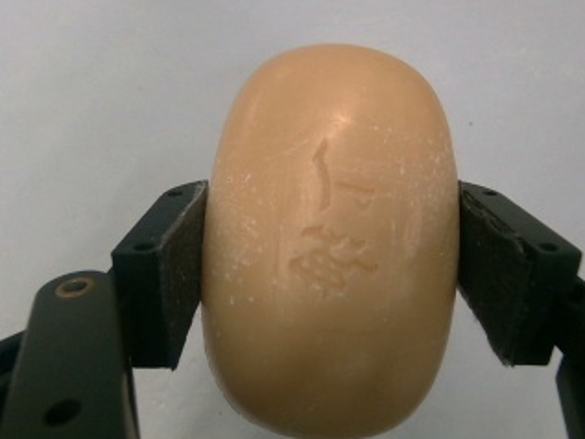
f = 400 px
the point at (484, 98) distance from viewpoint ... 17 cm.
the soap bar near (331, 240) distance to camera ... 8 cm.
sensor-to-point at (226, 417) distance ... 15 cm.
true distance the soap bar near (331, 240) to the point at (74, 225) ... 13 cm.
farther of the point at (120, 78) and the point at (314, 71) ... The point at (120, 78).
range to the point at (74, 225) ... 17 cm.
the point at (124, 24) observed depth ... 18 cm.
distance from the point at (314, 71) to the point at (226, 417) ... 13 cm.
